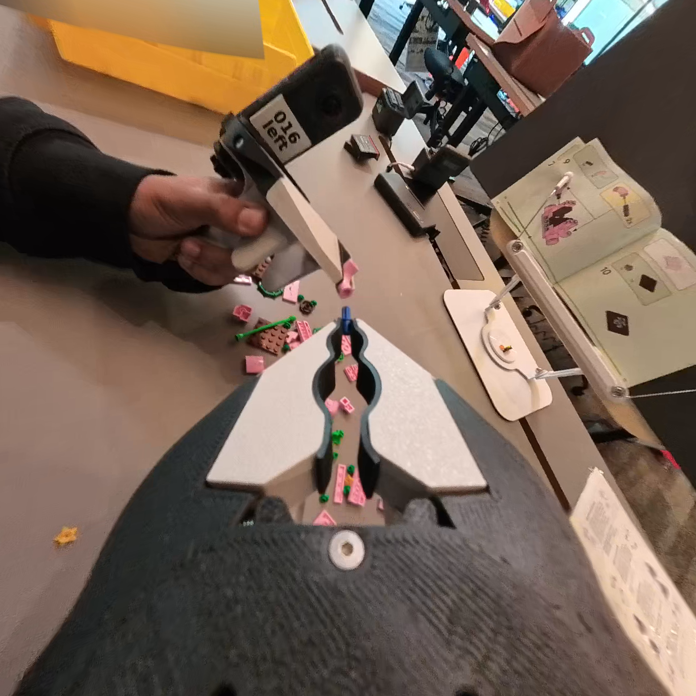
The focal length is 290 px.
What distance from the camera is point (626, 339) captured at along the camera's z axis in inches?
12.00

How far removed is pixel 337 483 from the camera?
0.266 metres

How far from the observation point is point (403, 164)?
1.964 feet

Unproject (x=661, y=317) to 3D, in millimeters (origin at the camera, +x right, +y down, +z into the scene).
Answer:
(312, -30, 290)

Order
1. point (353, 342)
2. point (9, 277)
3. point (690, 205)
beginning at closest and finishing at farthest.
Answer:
point (353, 342) < point (9, 277) < point (690, 205)

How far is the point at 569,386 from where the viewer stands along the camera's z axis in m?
1.979

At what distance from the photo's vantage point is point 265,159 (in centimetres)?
15.8

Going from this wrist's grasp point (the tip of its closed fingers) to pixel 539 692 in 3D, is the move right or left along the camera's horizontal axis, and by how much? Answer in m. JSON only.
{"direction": "right", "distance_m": 0.024}

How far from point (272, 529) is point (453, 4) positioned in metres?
2.733

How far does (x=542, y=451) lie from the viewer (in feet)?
1.413

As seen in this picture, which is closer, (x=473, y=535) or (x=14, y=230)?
(x=473, y=535)

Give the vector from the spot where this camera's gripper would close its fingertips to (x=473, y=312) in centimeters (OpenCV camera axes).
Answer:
(21.4, -4.7, 34.6)

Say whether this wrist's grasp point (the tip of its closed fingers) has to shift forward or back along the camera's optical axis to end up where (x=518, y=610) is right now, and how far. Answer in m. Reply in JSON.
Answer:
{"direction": "back", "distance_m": 0.109}

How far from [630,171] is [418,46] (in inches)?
141.26

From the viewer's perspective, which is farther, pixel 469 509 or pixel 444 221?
pixel 444 221

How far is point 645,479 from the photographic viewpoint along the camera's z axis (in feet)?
6.358

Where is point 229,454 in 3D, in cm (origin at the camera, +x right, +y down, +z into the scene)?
(-2.9, 2.5, 7.0)

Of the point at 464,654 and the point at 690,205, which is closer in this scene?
the point at 464,654

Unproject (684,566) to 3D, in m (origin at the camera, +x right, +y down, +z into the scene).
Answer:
(1.976, 1.284, 1.714)

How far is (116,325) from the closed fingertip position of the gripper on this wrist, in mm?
208

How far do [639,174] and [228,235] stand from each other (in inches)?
16.04

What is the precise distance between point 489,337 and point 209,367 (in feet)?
1.365

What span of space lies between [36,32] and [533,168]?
23.05 inches

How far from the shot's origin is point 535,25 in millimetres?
1558

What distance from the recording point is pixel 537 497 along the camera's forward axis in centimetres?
6.2

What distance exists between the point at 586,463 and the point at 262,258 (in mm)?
579

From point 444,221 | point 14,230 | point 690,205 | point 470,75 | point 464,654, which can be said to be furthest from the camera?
point 470,75
